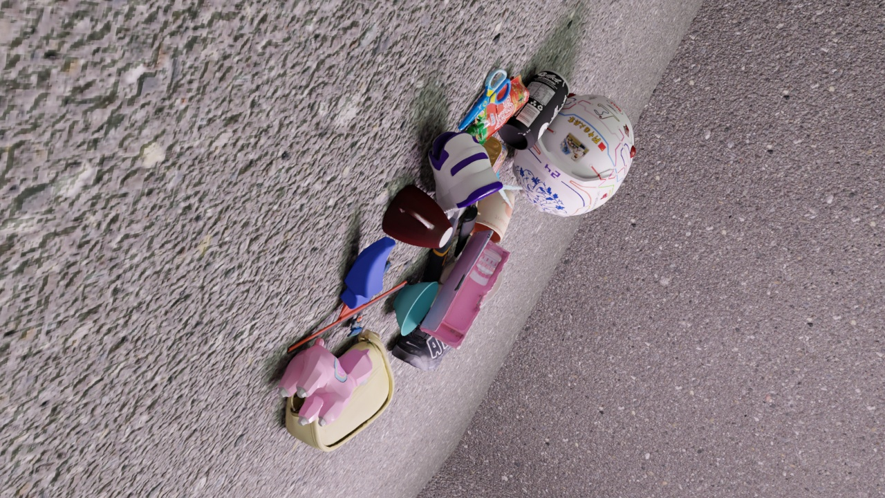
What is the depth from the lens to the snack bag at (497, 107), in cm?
107.5
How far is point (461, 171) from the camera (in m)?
0.935
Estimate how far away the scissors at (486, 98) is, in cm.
101.9
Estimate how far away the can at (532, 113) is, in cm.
118.5
